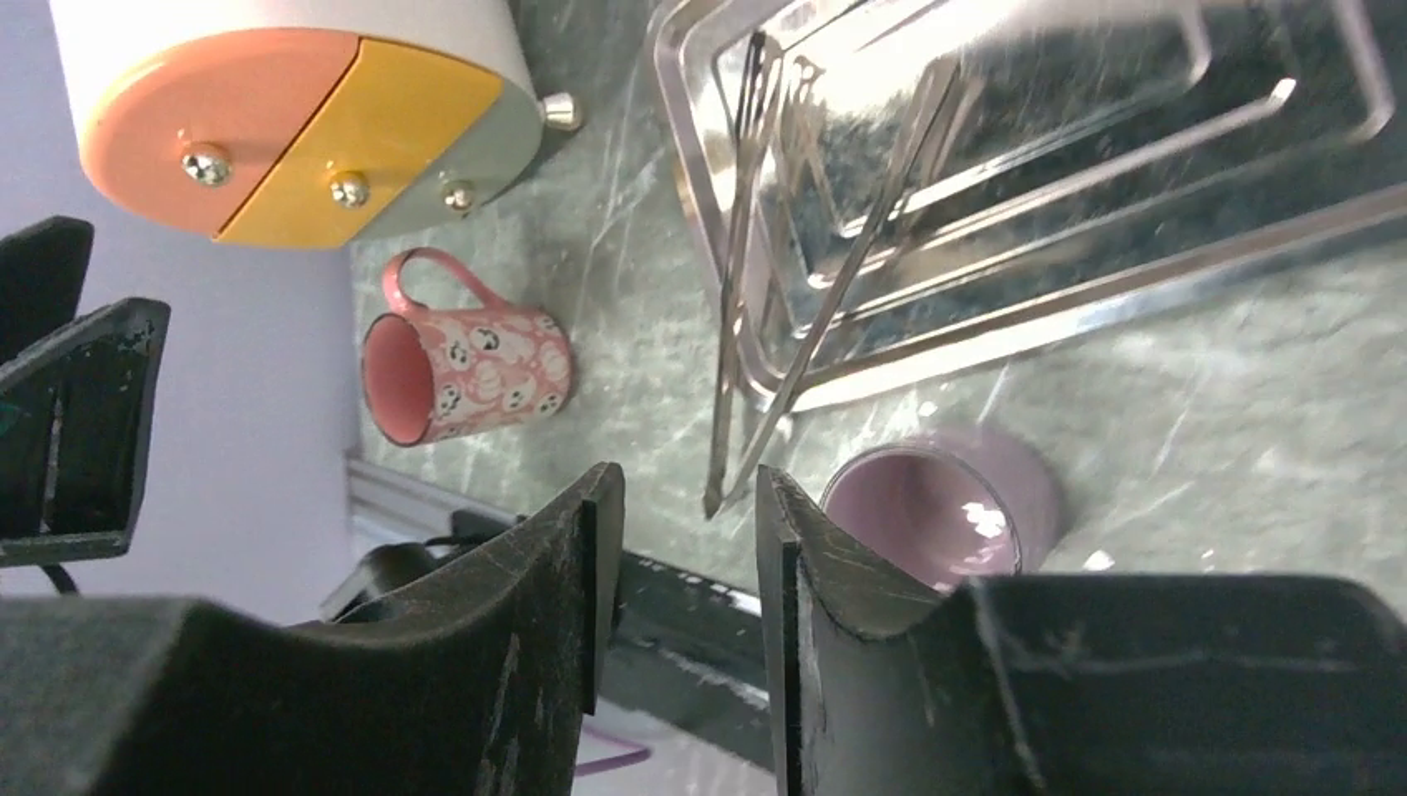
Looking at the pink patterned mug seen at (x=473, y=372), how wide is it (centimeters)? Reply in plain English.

It measures about 12.9 centimeters.

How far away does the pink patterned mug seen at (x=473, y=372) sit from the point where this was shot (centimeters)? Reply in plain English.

About 45.9 centimeters.

